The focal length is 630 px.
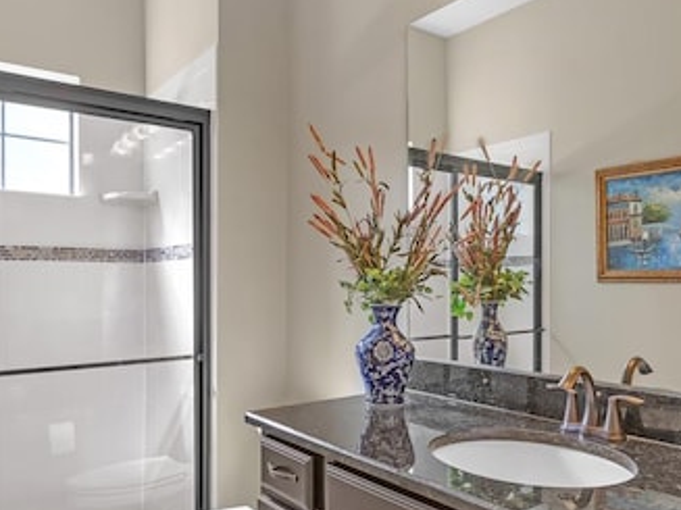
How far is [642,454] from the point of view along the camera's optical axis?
3.99 ft

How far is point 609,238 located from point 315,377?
142 centimetres

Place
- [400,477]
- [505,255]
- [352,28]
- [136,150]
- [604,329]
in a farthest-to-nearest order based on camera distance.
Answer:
[136,150] > [352,28] > [505,255] > [604,329] > [400,477]

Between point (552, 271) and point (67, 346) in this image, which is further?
point (67, 346)

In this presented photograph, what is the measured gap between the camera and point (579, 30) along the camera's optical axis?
1.56m

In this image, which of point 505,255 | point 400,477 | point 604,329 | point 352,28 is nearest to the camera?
point 400,477

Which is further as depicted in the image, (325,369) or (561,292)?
(325,369)

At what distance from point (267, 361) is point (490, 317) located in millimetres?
1200

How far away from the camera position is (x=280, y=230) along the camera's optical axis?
2740mm

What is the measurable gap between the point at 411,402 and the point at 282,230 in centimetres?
116

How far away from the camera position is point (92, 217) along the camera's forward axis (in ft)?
9.22

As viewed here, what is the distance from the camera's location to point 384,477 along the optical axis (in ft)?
4.00

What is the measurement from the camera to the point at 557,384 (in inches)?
60.9

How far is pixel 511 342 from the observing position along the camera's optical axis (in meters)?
1.71

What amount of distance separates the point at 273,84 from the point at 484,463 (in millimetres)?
1918

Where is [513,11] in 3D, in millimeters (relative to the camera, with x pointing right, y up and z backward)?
(481, 663, -1735)

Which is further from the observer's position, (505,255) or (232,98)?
(232,98)

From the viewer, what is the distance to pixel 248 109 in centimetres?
269

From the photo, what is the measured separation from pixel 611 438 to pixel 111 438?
2.17 m

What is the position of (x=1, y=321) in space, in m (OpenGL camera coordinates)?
(-1.27, -0.26, -2.47)

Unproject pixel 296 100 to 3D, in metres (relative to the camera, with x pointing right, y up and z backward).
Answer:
(-0.17, 0.64, -2.73)

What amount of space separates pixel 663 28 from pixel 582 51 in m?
0.21

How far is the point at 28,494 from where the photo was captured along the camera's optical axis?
2.54 metres
